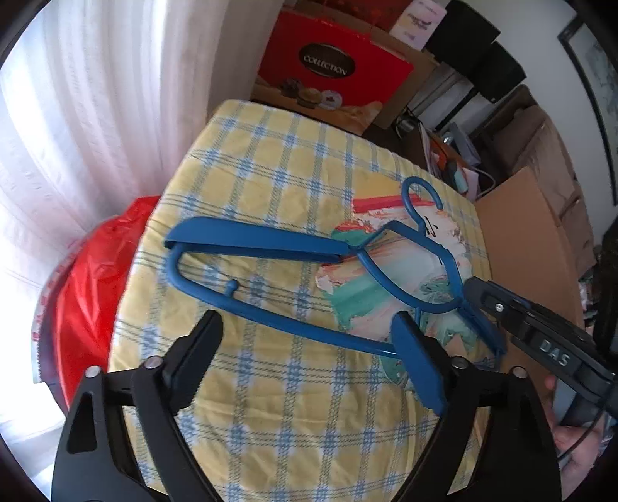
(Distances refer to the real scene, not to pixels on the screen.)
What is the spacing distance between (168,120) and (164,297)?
7.15 inches

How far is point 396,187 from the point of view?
0.222 meters

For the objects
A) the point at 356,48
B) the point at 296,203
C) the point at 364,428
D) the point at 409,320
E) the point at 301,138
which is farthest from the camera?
the point at 356,48

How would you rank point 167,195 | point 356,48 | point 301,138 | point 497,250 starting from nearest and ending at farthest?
point 167,195 < point 301,138 < point 497,250 < point 356,48

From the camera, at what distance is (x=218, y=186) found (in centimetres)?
16.1

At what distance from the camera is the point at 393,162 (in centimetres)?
23.9

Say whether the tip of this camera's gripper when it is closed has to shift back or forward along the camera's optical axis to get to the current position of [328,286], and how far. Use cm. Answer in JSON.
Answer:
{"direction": "forward", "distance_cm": 2.6}

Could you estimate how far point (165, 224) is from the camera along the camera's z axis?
137mm

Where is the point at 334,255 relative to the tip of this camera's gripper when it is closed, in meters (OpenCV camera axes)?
(0.018, -0.031, 0.021)

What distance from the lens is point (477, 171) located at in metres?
0.738

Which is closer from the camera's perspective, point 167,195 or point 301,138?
point 167,195

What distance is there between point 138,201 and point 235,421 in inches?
10.03

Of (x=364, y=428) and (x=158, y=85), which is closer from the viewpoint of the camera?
(x=364, y=428)

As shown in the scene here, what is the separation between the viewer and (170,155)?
231mm

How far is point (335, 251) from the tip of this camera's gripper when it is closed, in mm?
43

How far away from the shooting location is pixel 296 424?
0.116 m

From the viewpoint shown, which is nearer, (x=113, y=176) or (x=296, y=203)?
(x=296, y=203)

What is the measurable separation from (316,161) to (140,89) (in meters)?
0.186

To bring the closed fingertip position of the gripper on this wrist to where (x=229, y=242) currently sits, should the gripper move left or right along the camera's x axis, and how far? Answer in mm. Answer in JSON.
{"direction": "left", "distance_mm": 45}

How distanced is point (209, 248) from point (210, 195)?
1.72 inches

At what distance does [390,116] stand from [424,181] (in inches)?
18.91

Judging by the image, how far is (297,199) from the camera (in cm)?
17.9

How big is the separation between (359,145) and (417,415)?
0.851 ft

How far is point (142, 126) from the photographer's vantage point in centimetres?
18.2

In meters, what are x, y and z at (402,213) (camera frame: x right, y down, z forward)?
(0.090, -0.033, 0.210)

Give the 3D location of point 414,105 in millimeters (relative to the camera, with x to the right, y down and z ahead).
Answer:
(463, -621, 819)

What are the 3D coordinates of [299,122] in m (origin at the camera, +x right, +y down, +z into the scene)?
(-0.007, -0.127, 0.216)
